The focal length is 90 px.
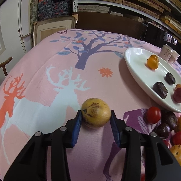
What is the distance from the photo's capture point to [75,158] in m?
0.086

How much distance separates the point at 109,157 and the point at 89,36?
0.426m

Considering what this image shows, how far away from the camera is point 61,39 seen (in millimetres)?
314

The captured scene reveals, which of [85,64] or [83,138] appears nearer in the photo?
[83,138]

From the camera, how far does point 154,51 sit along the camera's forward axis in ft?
1.196

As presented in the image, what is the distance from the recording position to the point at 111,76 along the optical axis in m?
0.184

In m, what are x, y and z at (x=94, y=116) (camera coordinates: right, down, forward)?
(0.004, 0.030, 0.094)

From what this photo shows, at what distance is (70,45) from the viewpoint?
27.4cm

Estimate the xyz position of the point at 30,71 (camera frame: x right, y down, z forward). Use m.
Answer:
(-0.147, -0.046, 0.169)

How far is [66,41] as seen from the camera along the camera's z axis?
302 millimetres

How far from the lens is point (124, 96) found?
155 mm

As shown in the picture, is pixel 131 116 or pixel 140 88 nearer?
pixel 131 116

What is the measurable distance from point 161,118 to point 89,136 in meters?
0.148

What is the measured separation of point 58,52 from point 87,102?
0.682 feet

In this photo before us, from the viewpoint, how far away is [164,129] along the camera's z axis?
9.1cm

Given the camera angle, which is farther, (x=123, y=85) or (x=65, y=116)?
(x=123, y=85)

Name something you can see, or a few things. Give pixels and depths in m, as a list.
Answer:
- white oval plate (134, 55): 0.230 m
- yellow-brown spotted round fruit (96, 114): 0.094 m

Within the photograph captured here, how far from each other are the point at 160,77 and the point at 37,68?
0.354m
